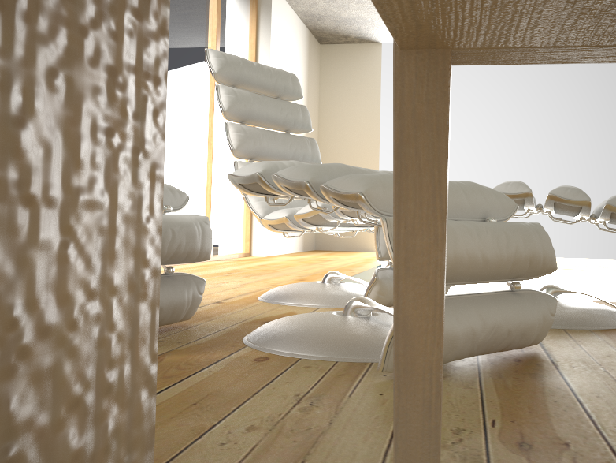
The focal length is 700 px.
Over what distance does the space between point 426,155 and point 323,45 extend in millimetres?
8118

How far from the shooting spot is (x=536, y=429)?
99 centimetres

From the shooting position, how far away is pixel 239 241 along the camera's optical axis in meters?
5.99

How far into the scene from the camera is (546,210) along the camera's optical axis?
209 cm

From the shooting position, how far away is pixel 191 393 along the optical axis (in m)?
1.17

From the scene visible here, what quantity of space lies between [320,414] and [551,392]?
44 cm

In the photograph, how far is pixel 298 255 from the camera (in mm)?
6730

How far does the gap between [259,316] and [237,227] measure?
3.82 meters

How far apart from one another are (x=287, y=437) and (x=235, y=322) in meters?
1.08

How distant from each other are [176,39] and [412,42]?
445 cm

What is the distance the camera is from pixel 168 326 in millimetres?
1907

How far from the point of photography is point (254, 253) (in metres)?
6.24

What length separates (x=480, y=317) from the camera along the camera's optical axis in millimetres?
1402

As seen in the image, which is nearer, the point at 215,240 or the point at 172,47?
the point at 172,47

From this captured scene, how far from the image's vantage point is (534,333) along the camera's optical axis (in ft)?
5.02

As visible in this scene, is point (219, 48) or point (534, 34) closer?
point (534, 34)

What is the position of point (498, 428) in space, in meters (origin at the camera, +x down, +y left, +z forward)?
(0.28, -0.27, 0.99)

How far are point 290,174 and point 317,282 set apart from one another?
3.94ft

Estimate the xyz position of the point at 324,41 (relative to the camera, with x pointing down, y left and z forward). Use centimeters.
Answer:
(-223, -20, 810)

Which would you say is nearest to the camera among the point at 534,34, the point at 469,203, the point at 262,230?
the point at 534,34

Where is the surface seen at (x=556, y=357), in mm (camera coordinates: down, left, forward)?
(281, -555, 1552)

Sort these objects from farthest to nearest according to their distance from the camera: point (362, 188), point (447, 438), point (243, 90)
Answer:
1. point (243, 90)
2. point (362, 188)
3. point (447, 438)

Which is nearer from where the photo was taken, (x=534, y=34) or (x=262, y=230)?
(x=534, y=34)
